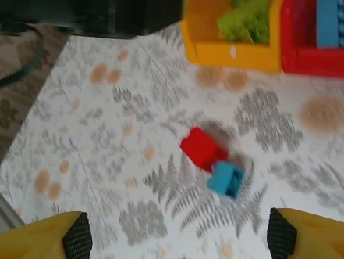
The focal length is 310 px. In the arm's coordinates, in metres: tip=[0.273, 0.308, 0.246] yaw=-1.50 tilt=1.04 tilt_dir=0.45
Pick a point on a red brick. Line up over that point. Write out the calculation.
Red brick: at (204, 147)
Where the gripper would land: (317, 250)
Error right in the picture ~ -0.087 m
Error up in the picture ~ 0.102 m
Picture right, in the arm's axes = (cos(yaw), sin(yaw)) = (cos(-1.50), sin(-1.50)) = (0.071, -0.997)
Picture up, in the arm's axes = (-sin(yaw), cos(yaw)) = (0.997, 0.071)
Move = error right * picture right + error up * picture up = -0.087 * (0.071, -0.997) + 0.102 * (0.997, 0.071) = (0.096, 0.094) m
Goal = tip + move = (0.273, 0.308) + (0.096, 0.094) = (0.369, 0.402) m
Distance to move = sqrt(0.096**2 + 0.094**2) = 0.134 m
Lined up before moving (within 0.02 m)? 0.134 >= 0.02, so no
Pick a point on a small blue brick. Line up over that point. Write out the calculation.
Small blue brick: at (226, 179)
Where the gripper would land: (317, 250)
Error right in the picture ~ -0.066 m
Error up in the picture ~ 0.065 m
Picture right, in the arm's axes = (cos(yaw), sin(yaw)) = (cos(-1.50), sin(-1.50)) = (0.071, -0.997)
Picture up, in the arm's axes = (-sin(yaw), cos(yaw)) = (0.997, 0.071)
Move = error right * picture right + error up * picture up = -0.066 * (0.071, -0.997) + 0.065 * (0.997, 0.071) = (0.060, 0.070) m
Goal = tip + move = (0.273, 0.308) + (0.060, 0.070) = (0.333, 0.378) m
Distance to move = sqrt(0.060**2 + 0.070**2) = 0.092 m
Lined up before moving (within 0.02 m)? 0.092 >= 0.02, so no
